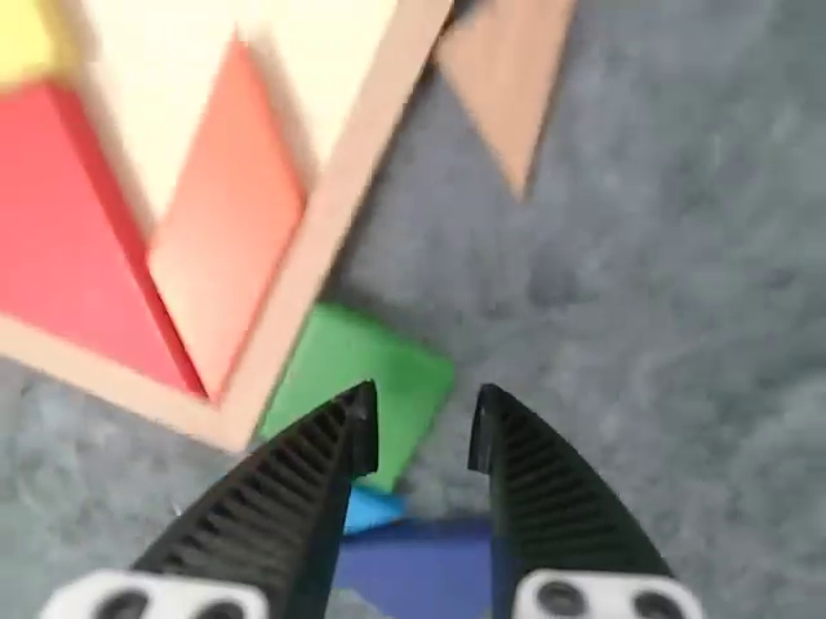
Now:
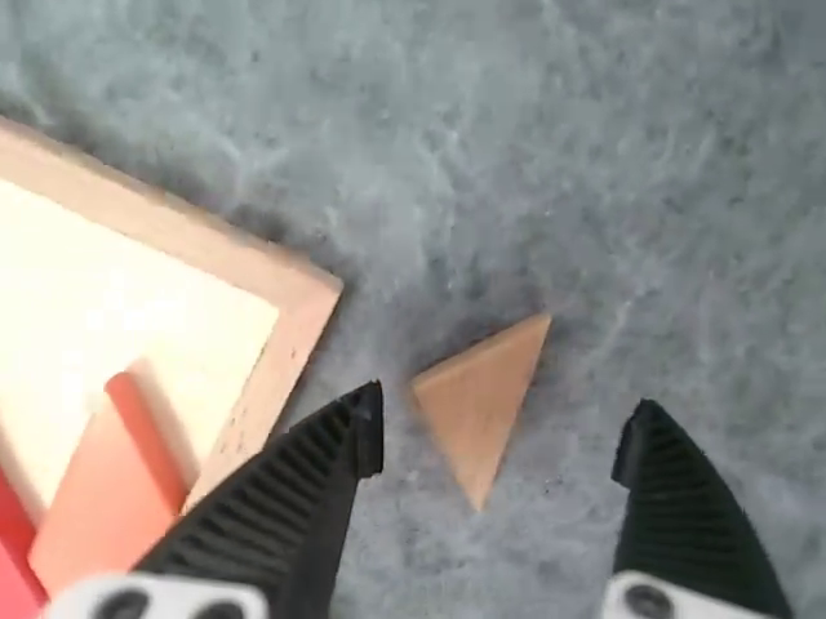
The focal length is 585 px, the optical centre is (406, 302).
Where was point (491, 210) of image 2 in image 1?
out of view
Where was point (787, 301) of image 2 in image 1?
out of view
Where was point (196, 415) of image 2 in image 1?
[319, 103]
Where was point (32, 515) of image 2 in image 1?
[139, 222]
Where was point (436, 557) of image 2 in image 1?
[567, 286]
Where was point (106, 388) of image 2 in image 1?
[230, 48]
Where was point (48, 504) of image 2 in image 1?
[157, 210]
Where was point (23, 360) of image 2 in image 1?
[134, 38]
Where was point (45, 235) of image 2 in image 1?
out of view
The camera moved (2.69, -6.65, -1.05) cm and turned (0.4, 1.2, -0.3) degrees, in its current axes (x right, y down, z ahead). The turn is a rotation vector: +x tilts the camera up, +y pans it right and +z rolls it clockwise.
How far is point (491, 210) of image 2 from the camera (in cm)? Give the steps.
Same point in image 1: out of view, so can't triangulate
Estimated depth: about 12.5 cm
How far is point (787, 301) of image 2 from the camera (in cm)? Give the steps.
Same point in image 1: out of view, so can't triangulate
Estimated depth: about 13.0 cm
